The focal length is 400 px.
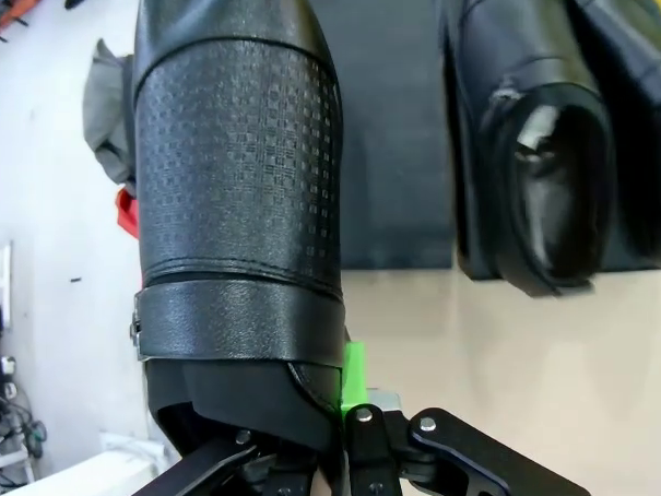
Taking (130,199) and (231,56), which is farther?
(130,199)

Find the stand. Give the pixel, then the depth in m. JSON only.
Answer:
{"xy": [393, 133], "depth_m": 0.295}

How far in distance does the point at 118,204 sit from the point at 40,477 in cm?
213.2

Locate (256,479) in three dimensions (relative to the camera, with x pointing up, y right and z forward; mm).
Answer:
(-61, -20, 92)

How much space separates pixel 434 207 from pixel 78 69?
2.279 m

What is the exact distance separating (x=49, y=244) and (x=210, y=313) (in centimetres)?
210.6

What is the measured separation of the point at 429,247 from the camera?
30.2cm

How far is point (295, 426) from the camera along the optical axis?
0.092 m

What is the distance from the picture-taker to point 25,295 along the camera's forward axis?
1.698m

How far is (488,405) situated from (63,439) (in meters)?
2.180

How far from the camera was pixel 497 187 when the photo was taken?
22.4 cm

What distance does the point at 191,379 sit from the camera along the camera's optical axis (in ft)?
0.294

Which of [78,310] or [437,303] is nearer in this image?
[437,303]

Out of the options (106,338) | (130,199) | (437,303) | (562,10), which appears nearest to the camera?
(562,10)

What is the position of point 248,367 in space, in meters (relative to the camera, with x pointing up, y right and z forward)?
(-0.028, -0.020, 0.090)

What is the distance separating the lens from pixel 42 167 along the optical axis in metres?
1.731

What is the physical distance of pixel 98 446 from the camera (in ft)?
4.982

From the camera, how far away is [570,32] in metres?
0.202
